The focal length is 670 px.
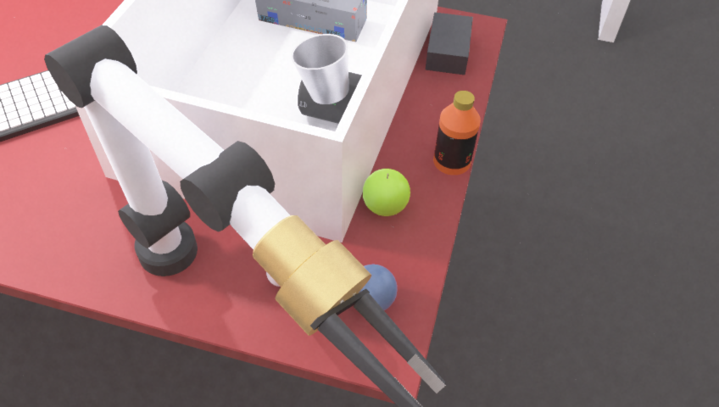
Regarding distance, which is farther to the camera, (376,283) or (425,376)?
(376,283)

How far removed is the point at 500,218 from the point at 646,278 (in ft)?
1.448

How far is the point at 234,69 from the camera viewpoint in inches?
48.82

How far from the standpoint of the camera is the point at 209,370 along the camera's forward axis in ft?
5.630

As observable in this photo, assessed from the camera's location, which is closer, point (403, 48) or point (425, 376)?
point (425, 376)

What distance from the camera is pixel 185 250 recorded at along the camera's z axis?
954mm

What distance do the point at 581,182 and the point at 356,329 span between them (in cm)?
141.8

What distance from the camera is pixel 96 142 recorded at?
3.323 ft

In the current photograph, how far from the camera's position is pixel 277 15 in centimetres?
130.4

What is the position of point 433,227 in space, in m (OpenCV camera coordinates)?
(0.114, 0.037, 1.032)

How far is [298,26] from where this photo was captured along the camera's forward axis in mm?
1311

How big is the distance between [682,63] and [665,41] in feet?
0.412

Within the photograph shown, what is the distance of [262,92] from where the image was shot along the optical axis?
3.950ft

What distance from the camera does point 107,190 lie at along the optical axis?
1063 mm

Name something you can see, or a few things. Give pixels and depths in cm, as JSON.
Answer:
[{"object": "box", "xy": [449, 43], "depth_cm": 123.6}, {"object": "bottle", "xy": [457, 135], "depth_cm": 102.5}, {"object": "cup", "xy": [326, 78], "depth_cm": 101.0}]

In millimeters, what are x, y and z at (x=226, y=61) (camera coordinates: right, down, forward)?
(-247, -265, 1254)

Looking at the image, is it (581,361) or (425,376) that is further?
(581,361)

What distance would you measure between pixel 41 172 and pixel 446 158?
65.1 cm
